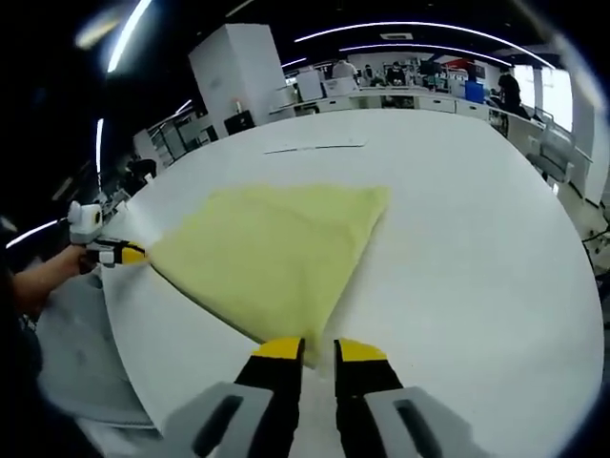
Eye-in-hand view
Say which is more distant from the camera: pixel (441, 362) or pixel (430, 277). Pixel (430, 277)
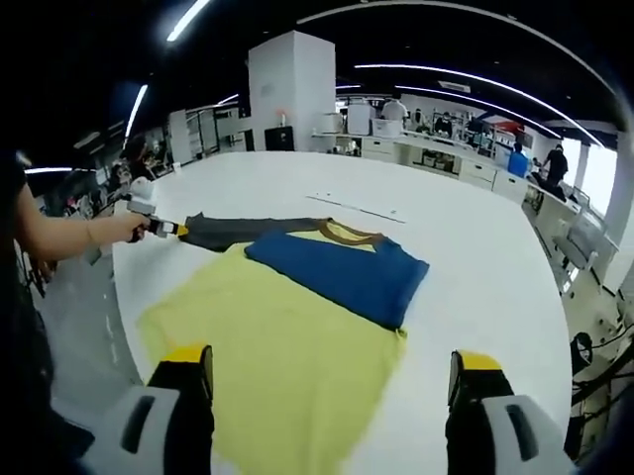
Say which is more distant from the camera: pixel (337, 422) or pixel (357, 80). Pixel (357, 80)
